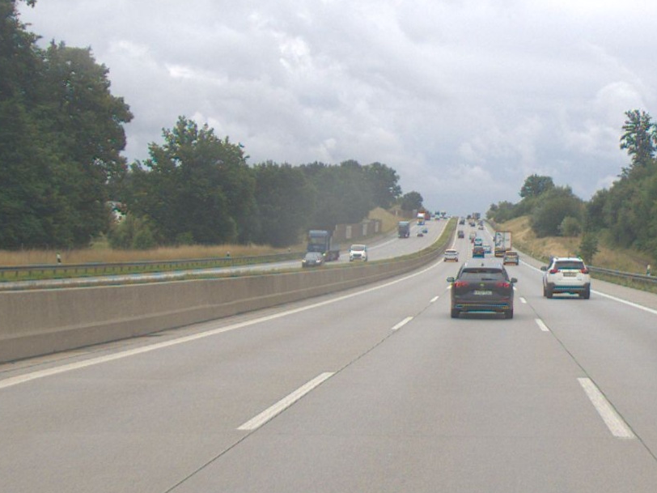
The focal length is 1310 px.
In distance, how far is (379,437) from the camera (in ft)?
38.2

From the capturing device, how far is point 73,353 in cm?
2229

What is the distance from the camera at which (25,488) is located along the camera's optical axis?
30.2 ft

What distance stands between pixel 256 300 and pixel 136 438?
94.6 feet

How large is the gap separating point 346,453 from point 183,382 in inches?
252

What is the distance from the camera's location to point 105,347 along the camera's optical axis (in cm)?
2361

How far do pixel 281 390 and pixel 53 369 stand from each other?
13.4ft

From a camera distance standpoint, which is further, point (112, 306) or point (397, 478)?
point (112, 306)

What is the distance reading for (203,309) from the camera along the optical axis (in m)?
32.8

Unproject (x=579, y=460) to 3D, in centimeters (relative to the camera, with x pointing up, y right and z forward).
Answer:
(-163, 200, 1029)

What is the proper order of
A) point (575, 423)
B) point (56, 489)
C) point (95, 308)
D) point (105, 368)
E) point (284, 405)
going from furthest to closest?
point (95, 308)
point (105, 368)
point (284, 405)
point (575, 423)
point (56, 489)

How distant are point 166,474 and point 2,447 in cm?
214

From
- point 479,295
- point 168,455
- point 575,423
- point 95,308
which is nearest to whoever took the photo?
point 168,455

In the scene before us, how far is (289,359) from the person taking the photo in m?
20.7

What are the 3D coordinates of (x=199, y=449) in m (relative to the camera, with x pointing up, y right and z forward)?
(-1.58, -1.04, 10.90)

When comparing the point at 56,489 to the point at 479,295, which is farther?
the point at 479,295

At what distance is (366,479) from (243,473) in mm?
923

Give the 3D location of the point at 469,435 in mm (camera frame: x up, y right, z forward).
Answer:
(-1622, 1263, 11651)

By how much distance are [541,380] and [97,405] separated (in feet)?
19.7

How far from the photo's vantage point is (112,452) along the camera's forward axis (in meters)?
10.8

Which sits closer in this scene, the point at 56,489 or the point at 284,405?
the point at 56,489

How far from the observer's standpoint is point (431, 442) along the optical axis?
37.0 feet

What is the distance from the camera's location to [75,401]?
48.3 feet
